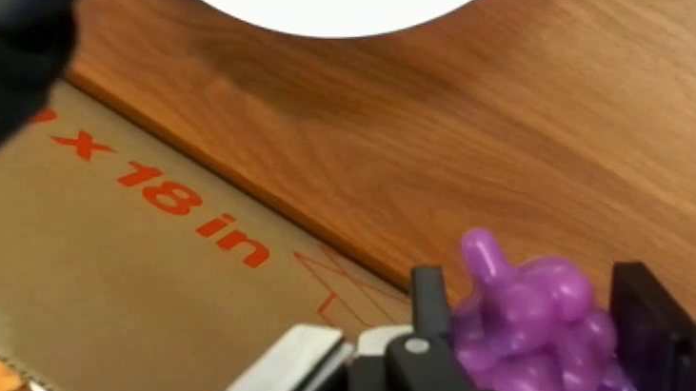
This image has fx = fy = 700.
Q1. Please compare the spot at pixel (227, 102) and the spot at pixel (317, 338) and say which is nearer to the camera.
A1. It looks like the spot at pixel (317, 338) is nearer.

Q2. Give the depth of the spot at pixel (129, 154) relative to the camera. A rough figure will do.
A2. I'd estimate 355 mm.

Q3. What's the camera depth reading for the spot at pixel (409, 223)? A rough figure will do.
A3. It's 355 mm away.

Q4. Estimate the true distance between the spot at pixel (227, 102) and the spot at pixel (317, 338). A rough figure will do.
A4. Straight line: 264 mm.

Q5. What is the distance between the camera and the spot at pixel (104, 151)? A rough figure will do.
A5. The spot at pixel (104, 151) sits about 344 mm away.

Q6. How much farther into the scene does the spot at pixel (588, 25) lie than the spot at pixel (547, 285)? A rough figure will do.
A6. About 172 mm.

